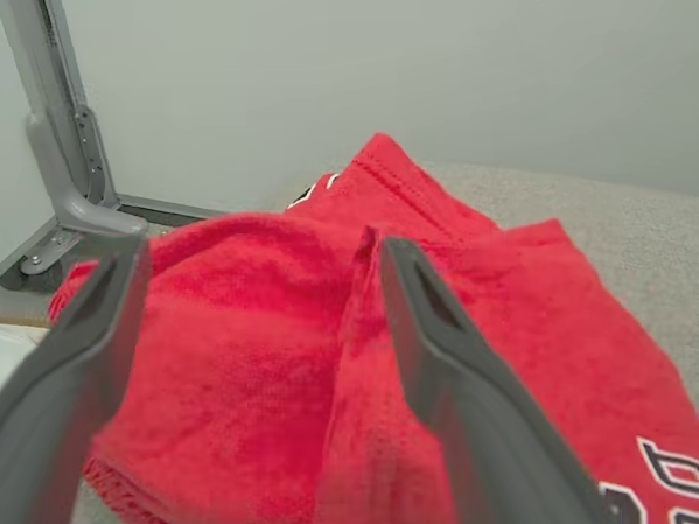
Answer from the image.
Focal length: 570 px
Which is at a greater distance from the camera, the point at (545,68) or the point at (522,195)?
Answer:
point at (545,68)
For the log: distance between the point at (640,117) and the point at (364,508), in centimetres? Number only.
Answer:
61.6
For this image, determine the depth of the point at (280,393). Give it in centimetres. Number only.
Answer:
16.4
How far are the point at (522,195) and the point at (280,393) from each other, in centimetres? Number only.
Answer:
27.8
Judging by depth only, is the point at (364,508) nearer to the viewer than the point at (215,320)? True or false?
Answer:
True.
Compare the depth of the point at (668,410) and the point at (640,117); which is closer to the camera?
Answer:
point at (668,410)
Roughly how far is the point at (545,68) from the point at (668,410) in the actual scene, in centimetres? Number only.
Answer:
54.2
